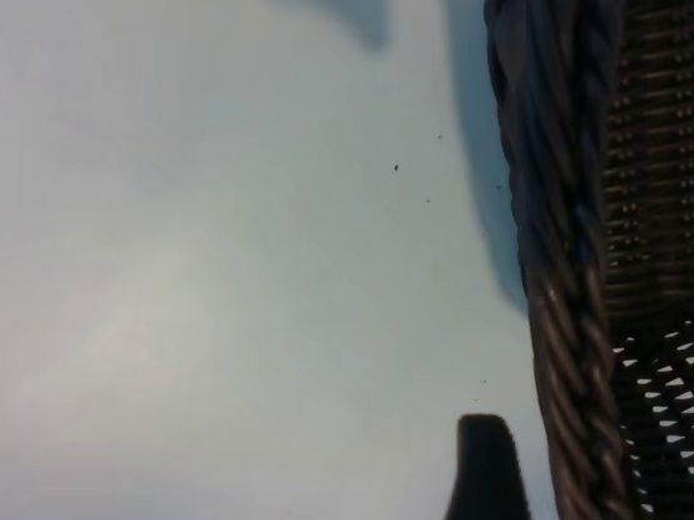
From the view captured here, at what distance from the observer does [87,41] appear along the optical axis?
0.210 meters

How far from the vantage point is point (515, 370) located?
0.278m

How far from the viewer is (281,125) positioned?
226 mm

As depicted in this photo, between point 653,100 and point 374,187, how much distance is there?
11.0 centimetres

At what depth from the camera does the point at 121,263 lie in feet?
0.780

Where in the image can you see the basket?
[559, 210]

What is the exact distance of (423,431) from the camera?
0.283 metres

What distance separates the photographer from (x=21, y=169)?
0.728 feet

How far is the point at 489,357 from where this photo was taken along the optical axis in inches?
10.77

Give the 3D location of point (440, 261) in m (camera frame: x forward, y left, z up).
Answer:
(0.253, -0.037, -0.001)

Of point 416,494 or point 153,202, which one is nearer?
point 153,202

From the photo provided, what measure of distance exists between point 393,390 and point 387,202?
0.272 feet

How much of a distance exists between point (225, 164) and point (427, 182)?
0.243 ft

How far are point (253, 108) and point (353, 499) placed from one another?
17.7cm

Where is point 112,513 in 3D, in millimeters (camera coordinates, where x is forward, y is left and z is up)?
(278, 98, -106)

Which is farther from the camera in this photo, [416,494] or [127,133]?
[416,494]

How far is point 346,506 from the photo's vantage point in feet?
0.957
